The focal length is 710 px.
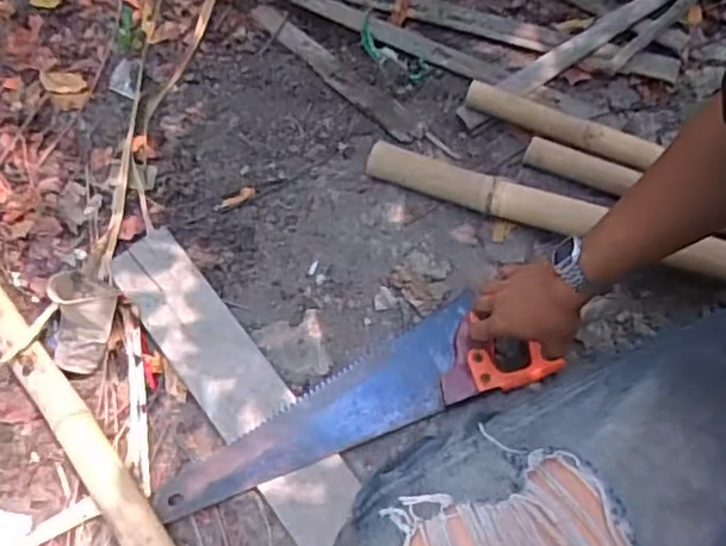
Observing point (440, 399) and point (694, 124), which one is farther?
point (440, 399)

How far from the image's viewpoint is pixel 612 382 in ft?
1.075

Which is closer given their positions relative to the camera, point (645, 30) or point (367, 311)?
point (367, 311)

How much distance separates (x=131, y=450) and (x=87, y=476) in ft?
0.197

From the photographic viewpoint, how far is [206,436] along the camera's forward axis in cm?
85.6

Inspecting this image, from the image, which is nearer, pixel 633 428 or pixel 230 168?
pixel 633 428

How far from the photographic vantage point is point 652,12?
1.013 m

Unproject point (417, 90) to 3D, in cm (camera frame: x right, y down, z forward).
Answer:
(7.8, -26.1, 101.9)

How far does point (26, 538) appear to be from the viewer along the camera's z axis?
819 mm

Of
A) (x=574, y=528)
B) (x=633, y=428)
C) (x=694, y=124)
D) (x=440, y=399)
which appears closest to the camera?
(x=574, y=528)

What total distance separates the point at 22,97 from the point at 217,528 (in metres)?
0.713

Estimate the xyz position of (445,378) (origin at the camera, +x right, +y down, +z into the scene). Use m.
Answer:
(0.097, 0.124, 0.836)

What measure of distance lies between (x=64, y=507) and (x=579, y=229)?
70.3 centimetres

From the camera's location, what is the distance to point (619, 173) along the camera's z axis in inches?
36.00

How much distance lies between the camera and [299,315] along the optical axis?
35.03 inches

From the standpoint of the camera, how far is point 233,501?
81.6 centimetres

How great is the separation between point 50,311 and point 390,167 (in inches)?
18.46

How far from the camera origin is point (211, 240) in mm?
967

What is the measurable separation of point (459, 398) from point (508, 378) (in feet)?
0.200

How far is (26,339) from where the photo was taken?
88.3 centimetres

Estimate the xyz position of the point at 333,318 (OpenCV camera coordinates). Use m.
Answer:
(-0.037, 0.057, 0.886)

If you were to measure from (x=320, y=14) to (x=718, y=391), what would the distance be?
0.932 meters

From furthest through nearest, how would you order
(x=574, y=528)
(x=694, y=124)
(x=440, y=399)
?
(x=440, y=399)
(x=694, y=124)
(x=574, y=528)
